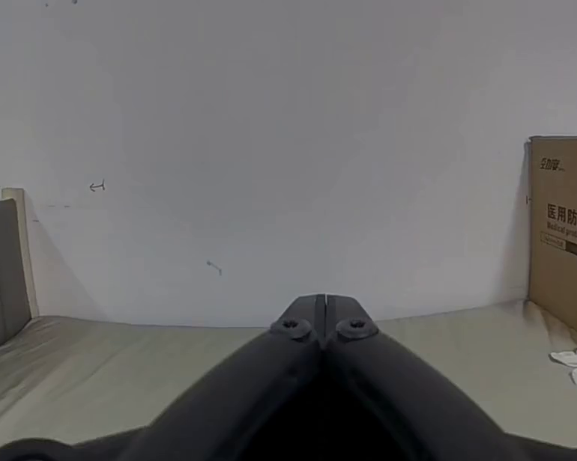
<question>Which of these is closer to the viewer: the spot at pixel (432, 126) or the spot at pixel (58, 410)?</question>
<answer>spot at pixel (58, 410)</answer>
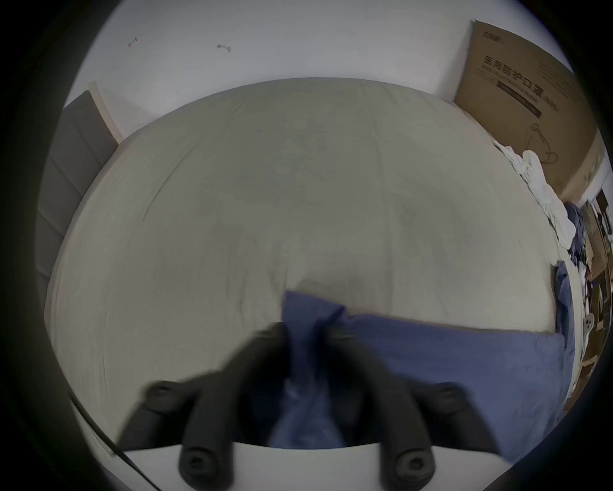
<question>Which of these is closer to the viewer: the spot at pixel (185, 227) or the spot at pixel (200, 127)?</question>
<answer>spot at pixel (185, 227)</answer>
